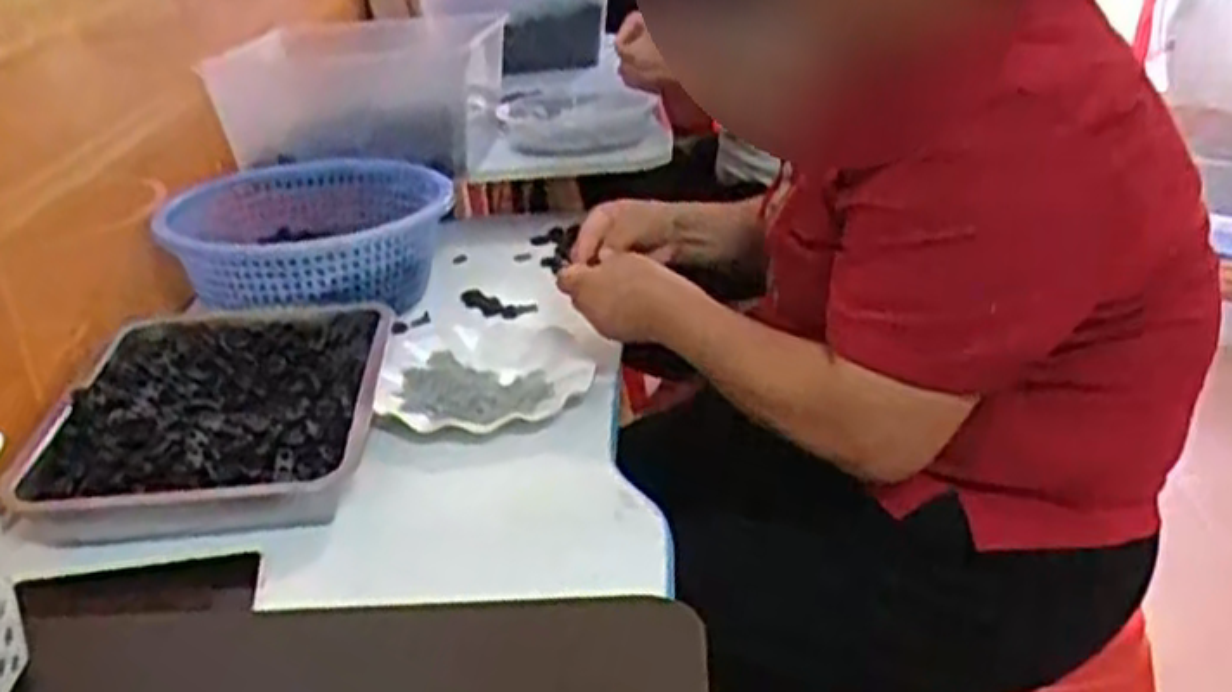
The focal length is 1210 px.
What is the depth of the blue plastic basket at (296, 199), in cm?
121.0
